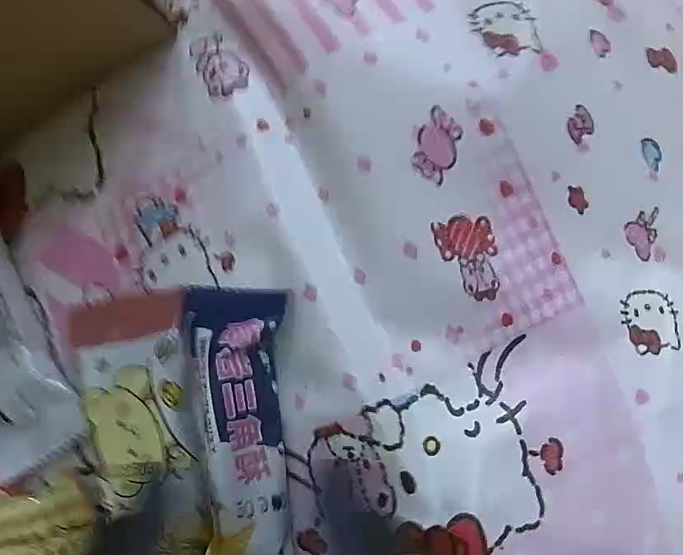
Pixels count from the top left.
Q: Please verify whether the lens is less than 6.6 cm from the spot at pixel (568, 285).
A: no
Q: The spot at pixel (35, 522) to the spot at pixel (71, 84), how far in cm? Leave out the unit.
A: 14.2
Q: Distance of the spot at pixel (507, 119) relative to the spot at pixel (576, 97) in cm? Leave out the unit.
A: 2.2
